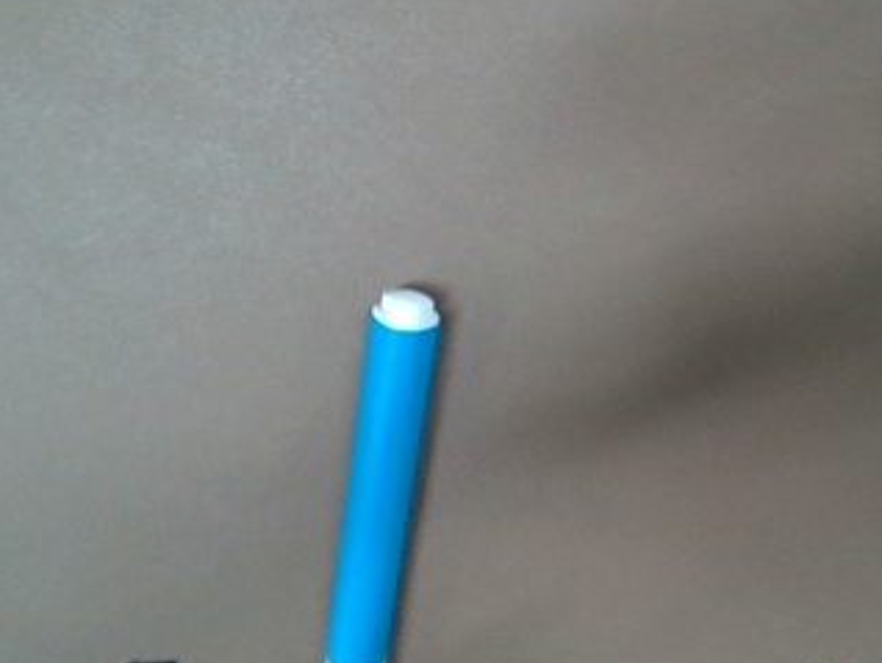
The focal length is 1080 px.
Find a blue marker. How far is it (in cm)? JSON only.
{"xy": [384, 522], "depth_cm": 25.8}
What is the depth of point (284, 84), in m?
0.242
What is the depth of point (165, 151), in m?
0.247
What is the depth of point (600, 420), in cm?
25.8
